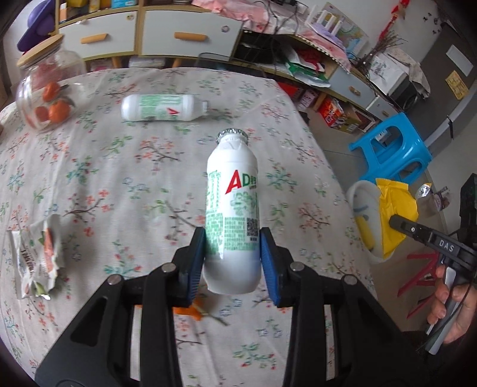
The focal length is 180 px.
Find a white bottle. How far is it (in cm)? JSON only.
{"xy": [232, 268], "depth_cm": 9.5}
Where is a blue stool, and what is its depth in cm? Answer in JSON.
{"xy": [385, 164], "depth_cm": 71.7}
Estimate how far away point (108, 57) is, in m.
0.474
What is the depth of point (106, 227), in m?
0.148
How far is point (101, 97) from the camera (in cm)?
21.3
